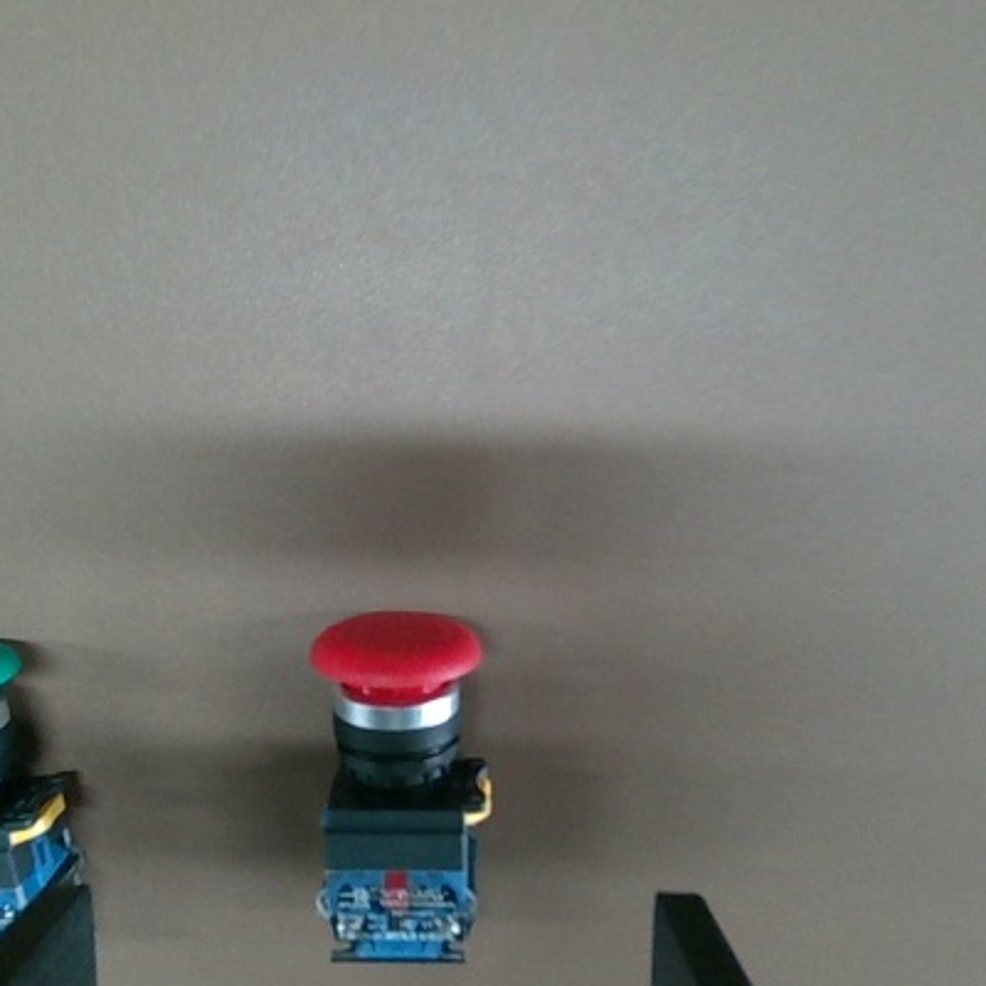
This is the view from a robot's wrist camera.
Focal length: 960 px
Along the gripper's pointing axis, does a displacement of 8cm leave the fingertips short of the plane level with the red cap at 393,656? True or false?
False.
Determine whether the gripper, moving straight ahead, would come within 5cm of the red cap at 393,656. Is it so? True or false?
True.
